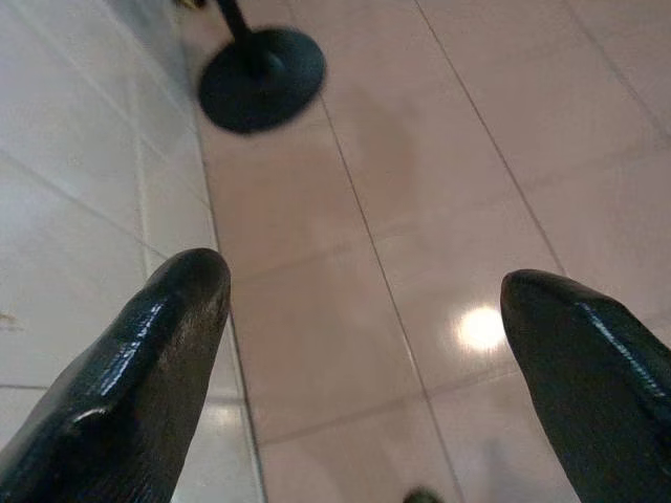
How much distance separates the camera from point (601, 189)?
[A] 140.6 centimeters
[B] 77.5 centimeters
B
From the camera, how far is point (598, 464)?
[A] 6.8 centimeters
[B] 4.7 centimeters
A
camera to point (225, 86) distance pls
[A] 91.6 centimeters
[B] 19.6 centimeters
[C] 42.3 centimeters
A
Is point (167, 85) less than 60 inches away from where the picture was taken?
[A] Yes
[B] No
A
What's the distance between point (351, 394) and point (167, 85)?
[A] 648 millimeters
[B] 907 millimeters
A
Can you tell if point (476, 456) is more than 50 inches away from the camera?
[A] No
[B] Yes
A
